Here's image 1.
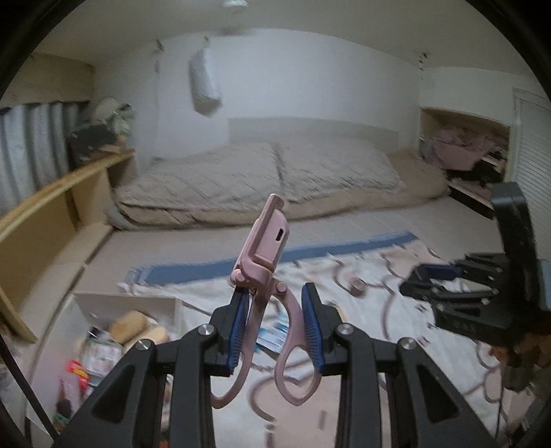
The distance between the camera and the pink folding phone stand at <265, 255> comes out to 104 mm.
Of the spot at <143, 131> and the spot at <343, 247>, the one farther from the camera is the spot at <143, 131>.
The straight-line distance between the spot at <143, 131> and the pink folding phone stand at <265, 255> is 1236 mm.
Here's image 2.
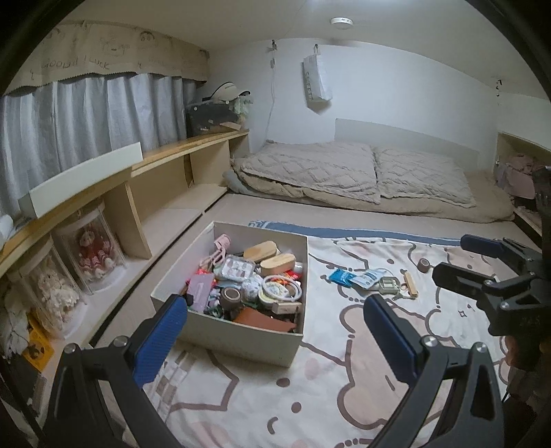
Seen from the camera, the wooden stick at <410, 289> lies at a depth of 464 mm.
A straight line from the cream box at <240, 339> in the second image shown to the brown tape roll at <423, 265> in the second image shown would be 569 mm long.
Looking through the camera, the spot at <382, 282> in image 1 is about 492 mm away.
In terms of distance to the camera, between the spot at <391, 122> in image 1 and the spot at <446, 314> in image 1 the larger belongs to the spot at <391, 122> in image 1.
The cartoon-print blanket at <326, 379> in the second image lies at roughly 304 mm from the camera.
